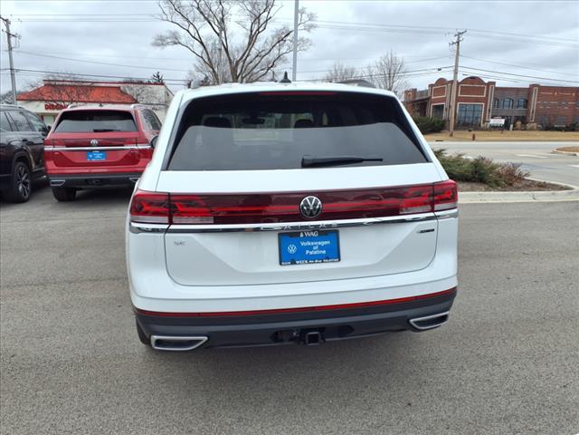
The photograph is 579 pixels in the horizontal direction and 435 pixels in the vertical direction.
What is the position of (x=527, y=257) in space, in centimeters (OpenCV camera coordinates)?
(291, 49, 536)

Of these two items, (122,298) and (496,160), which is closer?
(122,298)

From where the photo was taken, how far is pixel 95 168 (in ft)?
25.0

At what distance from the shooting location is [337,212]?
230 centimetres

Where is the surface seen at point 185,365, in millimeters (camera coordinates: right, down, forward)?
(-727, 1029, 3057)

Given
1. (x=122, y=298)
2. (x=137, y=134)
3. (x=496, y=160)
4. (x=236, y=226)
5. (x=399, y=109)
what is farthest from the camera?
(x=496, y=160)

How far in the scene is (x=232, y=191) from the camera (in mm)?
2213

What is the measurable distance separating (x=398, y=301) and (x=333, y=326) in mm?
387

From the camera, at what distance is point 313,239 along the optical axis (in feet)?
7.60

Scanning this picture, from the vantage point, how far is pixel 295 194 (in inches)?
88.2

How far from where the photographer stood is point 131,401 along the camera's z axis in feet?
8.70

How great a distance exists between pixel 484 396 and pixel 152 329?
6.66ft

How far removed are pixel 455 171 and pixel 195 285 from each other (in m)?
8.70

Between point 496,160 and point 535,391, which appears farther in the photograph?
point 496,160

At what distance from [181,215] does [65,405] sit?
143 centimetres

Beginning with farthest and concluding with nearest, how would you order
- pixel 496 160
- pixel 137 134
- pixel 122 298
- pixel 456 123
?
pixel 456 123
pixel 496 160
pixel 137 134
pixel 122 298

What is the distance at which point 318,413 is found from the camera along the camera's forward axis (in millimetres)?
2561

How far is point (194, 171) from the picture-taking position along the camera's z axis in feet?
7.49

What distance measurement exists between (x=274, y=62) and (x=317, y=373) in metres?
50.2

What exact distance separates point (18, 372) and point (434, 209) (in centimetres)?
288

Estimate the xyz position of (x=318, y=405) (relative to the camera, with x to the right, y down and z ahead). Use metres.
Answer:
(0.18, 1.13, 2.63)

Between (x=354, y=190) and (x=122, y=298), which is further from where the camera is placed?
(x=122, y=298)

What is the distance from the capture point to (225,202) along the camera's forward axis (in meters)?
2.20
